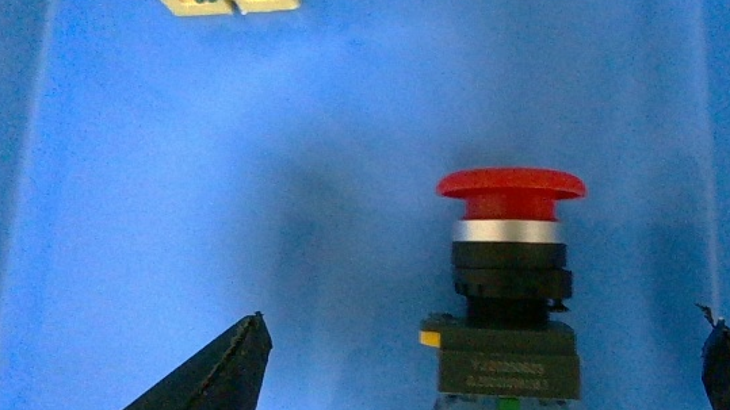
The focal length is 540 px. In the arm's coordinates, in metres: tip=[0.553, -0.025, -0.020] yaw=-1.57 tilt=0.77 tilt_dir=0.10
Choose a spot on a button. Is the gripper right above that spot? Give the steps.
Button: at (505, 361)
Where the gripper would land: (475, 324)
Error right in the image ≈ 0.007 m
Error up in the image ≈ -0.008 m
Image right, in the arm's axes = (cos(yaw), sin(yaw)) = (cos(-1.57), sin(-1.57)) = (0.001, -1.000)
Image up, in the arm's axes = (-sin(yaw), cos(yaw)) = (1.000, 0.001)
Move = error right × image right + error up × image up = 0.007 × (0.001, -1.000) + (-0.008) × (1.000, 0.001) = (-0.008, -0.007) m
New position = tip + move = (0.553, -0.025) + (-0.008, -0.007) = (0.545, -0.032) m
Length of the move = √((-0.008)² + (-0.007)²) = 0.011 m
Lined up (within 0.02 m)? 0.011 < 0.02, so yes
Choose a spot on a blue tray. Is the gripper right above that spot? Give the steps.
Blue tray: at (268, 213)
Where the gripper would land: (475, 324)
Error right in the image ≈ -0.067 m
Error up in the image ≈ 0.035 m
Image right, in the arm's axes = (cos(yaw), sin(yaw)) = (cos(-1.57), sin(-1.57)) = (0.001, -1.000)
Image up, in the arm's axes = (-sin(yaw), cos(yaw)) = (1.000, 0.001)
Move = error right × image right + error up × image up = -0.067 × (0.001, -1.000) + 0.035 × (1.000, 0.001) = (0.035, 0.067) m
New position = tip + move = (0.553, -0.025) + (0.035, 0.067) = (0.588, 0.042) m
Length of the move = √(0.035² + 0.067²) = 0.076 m
Lined up (within 0.02 m)? 0.076 ≥ 0.02, so no
